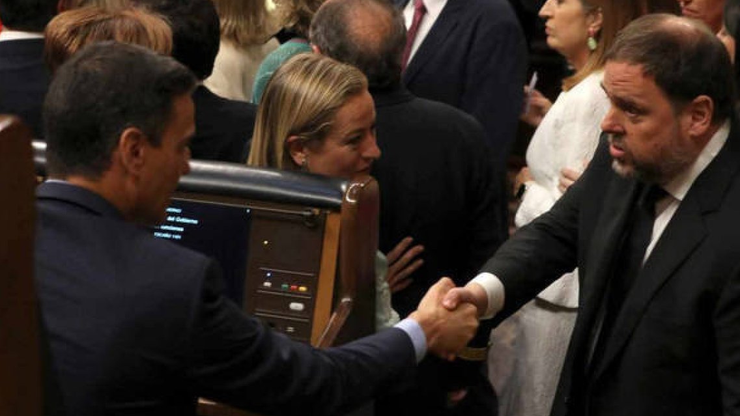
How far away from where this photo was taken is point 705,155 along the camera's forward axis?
3.13 metres

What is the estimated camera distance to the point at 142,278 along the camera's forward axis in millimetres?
2389

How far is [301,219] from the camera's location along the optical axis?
119 inches

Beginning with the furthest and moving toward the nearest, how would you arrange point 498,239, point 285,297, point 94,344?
point 498,239, point 285,297, point 94,344

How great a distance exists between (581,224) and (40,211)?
57.7 inches

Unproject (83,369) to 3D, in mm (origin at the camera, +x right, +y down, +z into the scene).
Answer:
(-494, 278, 2379)

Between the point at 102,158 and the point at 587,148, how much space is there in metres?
2.11

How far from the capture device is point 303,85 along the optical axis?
353 cm

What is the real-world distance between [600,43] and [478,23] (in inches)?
30.8

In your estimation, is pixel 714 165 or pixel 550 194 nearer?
pixel 714 165

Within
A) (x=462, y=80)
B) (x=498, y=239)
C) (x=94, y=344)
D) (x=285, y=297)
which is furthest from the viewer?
(x=462, y=80)

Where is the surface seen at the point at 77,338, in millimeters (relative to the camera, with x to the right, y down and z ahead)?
(-504, 224, 2379)

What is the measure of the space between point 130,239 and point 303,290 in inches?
25.4

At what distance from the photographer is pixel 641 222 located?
3229 millimetres

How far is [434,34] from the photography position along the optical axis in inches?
202

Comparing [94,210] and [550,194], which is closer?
[94,210]

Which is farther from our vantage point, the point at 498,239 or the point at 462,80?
the point at 462,80

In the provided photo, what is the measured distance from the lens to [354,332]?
3.04 m

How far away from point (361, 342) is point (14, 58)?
6.56ft

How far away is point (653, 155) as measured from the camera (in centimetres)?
312

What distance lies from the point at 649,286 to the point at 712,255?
17 cm

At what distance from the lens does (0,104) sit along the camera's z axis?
420 centimetres

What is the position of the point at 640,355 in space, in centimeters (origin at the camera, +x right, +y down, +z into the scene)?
(61, 33, 309)
